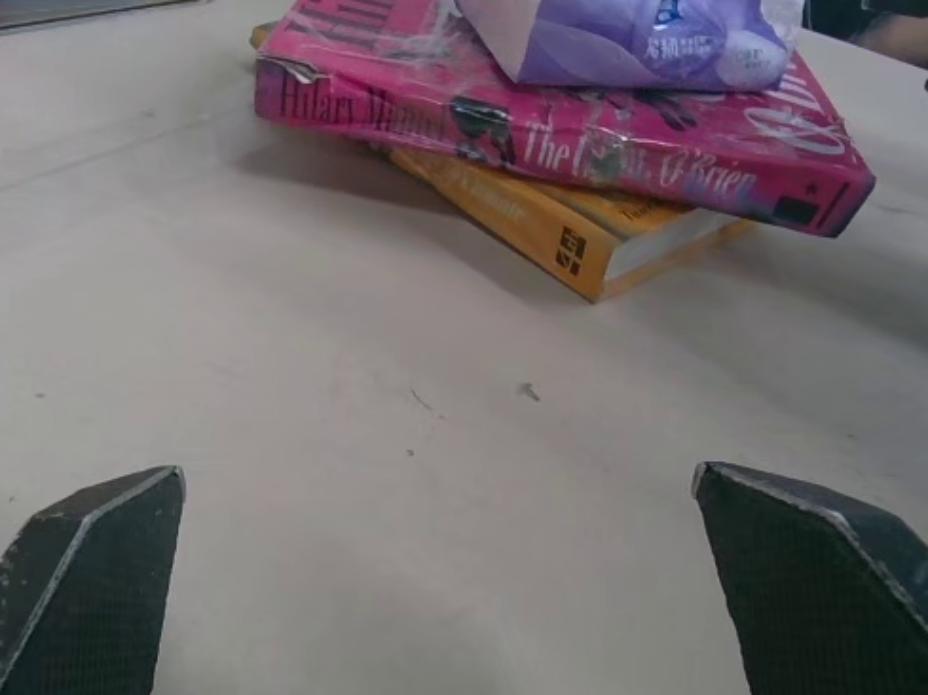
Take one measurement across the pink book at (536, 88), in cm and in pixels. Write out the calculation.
Actual size ≈ 23.7 cm
Edge pixels: (269, 33), (860, 155)
Size in the image = sqrt((860 - 269)^2 + (155 - 33)^2) = 603 px
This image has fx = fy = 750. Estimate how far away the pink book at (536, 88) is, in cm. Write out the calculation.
Distance = focal length * actual size / size in the image = 750 * 23.7 / 603 = 29.5 cm
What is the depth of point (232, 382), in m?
0.22
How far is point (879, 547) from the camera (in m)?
0.07
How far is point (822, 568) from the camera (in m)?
0.07
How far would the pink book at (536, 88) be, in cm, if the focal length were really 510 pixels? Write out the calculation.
Distance = focal length * actual size / size in the image = 510 * 23.7 / 603 = 20.0 cm
